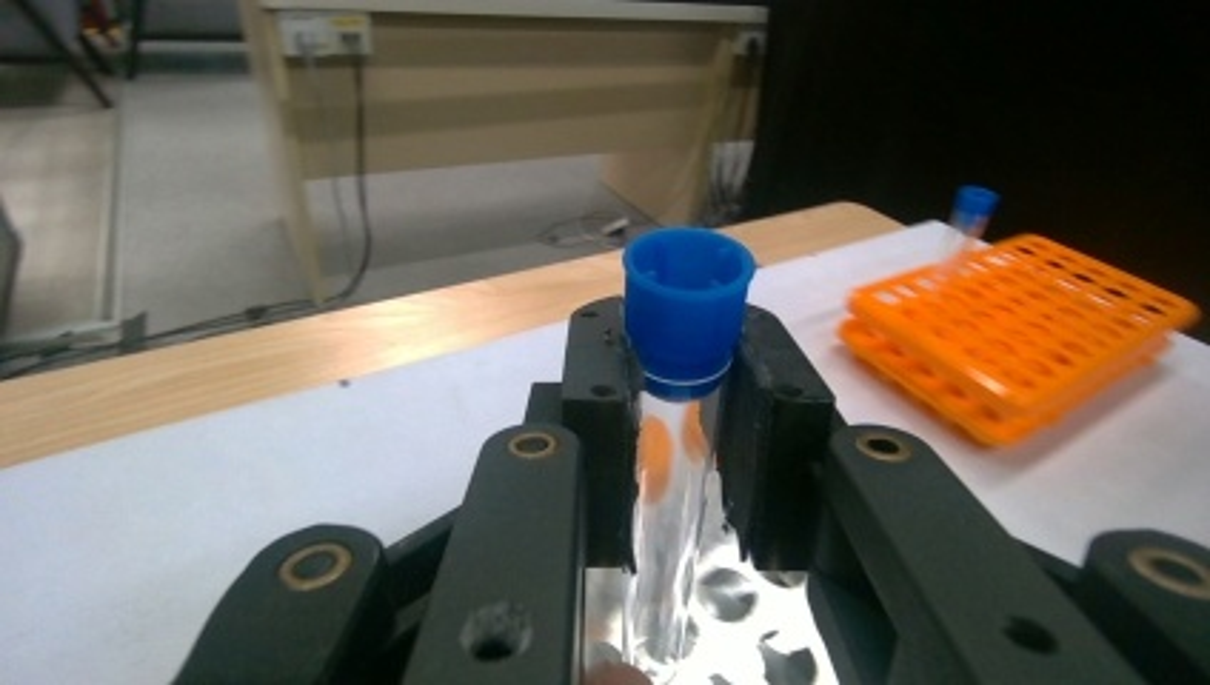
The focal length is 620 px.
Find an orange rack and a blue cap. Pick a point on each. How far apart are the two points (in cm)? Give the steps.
Orange rack: pixel (1003, 335), depth ≈ 37.4 cm
Blue cap: pixel (692, 266), depth ≈ 9.9 cm
Difference across the image ≈ 22.8 cm
Depth difference = 37.4 − 9.9 = 27.5 cm
Distance = √(difference across the image² + depth difference²) = √(22.8² + 27.5²) = 35.7 cm
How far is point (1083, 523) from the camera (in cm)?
32.1
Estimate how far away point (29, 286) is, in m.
1.530
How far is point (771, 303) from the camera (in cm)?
46.8
